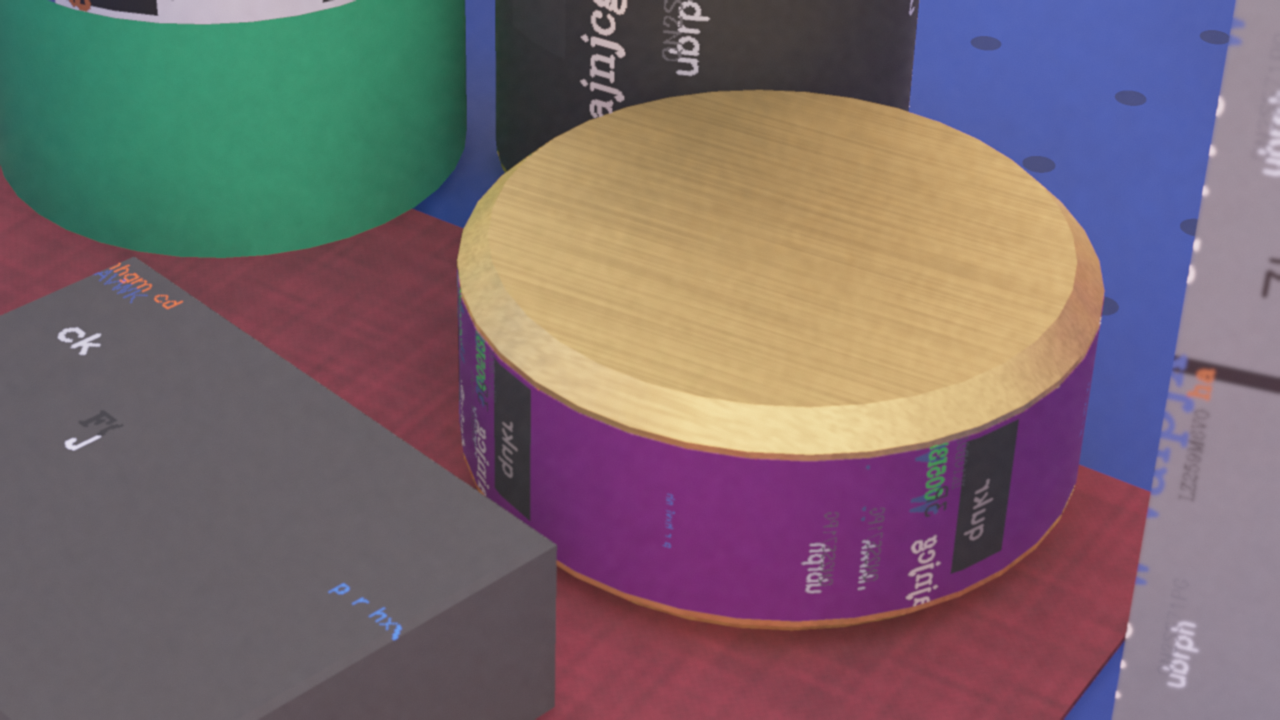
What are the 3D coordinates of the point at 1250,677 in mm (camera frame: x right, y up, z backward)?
(51, -27, -223)

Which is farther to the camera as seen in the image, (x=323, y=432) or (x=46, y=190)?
(x=46, y=190)

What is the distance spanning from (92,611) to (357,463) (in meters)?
0.04

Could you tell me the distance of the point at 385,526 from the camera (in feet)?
1.02

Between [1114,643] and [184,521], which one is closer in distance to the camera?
[184,521]

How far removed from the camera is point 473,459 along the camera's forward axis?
35.2cm

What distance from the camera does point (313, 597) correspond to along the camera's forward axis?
29.9 cm

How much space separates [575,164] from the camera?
1.189ft

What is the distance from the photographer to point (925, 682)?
1.084 ft

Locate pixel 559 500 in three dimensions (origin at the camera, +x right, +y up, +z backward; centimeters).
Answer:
(-1.0, -1.8, -33.4)

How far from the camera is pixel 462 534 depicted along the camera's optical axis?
1.014 ft

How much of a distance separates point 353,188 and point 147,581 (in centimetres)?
11.8

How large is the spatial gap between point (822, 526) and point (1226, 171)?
0.13m

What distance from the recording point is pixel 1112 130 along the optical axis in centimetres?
44.6

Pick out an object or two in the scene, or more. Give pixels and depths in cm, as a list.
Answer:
- can (776, 356): 32.6 cm

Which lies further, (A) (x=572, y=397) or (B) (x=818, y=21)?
(B) (x=818, y=21)

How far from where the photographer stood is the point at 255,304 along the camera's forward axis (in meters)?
0.40

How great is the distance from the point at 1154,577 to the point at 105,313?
16.8 cm
